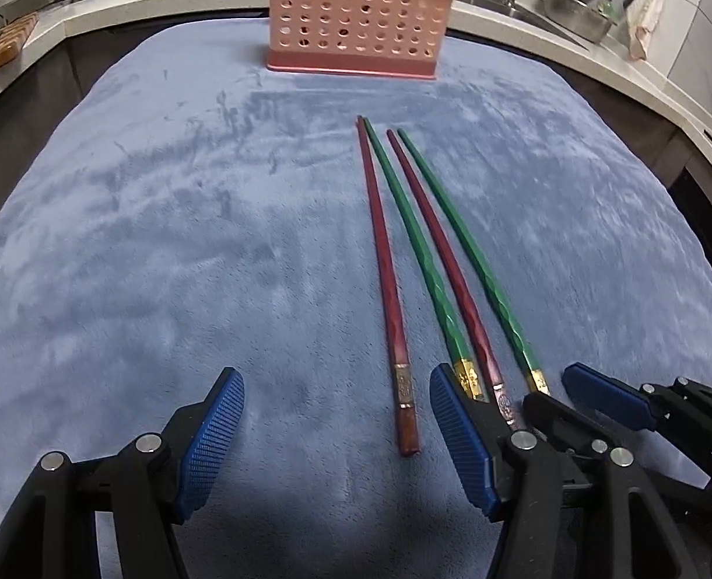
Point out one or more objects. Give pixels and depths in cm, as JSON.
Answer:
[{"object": "pink perforated utensil holder", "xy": [357, 22], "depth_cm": 27.7}, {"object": "blue-grey cloth", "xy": [159, 223], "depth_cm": 18.0}]

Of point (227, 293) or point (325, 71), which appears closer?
point (227, 293)

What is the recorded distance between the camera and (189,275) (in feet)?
0.544

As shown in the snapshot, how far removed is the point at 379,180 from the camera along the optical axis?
226 millimetres

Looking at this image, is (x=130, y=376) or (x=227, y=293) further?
(x=227, y=293)

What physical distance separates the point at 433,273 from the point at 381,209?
5.2cm

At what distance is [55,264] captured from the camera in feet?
0.496

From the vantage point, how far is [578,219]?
0.240 meters

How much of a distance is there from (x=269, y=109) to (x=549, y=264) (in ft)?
0.791

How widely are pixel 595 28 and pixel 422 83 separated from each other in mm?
970

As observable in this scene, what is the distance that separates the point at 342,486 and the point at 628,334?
7.97 inches

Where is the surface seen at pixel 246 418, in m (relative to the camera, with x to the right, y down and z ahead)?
(-0.044, 0.054, 0.137)

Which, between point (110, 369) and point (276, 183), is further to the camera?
point (276, 183)

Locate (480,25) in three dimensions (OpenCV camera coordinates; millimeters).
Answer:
(232, -467, 488)

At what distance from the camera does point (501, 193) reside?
9.40 inches

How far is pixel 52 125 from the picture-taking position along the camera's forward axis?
1.386 ft

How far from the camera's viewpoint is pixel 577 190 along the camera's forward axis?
0.261 m

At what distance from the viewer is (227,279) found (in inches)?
6.64
